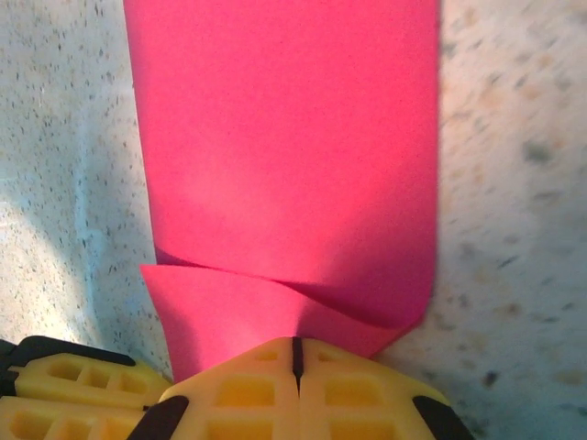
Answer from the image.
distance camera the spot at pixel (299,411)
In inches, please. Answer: 2.3 in
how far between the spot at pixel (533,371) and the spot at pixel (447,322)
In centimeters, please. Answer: 1.6 cm
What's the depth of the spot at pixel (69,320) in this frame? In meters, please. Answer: 0.197 m
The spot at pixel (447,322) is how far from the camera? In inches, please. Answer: 2.8 in
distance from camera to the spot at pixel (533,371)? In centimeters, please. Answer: 6.3 cm
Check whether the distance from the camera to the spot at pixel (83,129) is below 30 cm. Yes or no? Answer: yes
